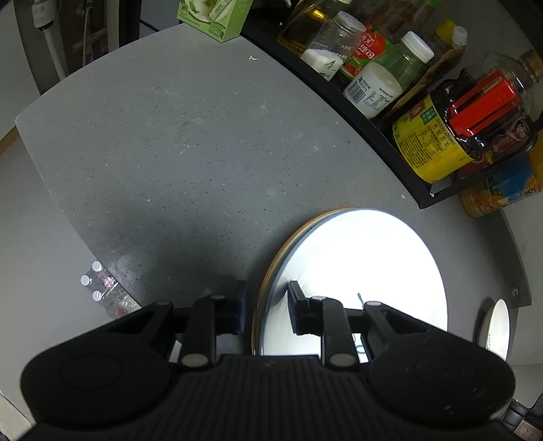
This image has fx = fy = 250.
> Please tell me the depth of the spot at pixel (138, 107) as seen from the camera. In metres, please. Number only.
0.193
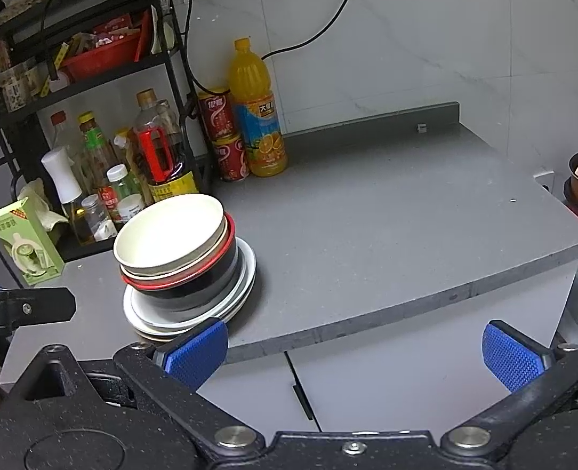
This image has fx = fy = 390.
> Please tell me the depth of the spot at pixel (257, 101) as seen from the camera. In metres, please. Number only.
0.724
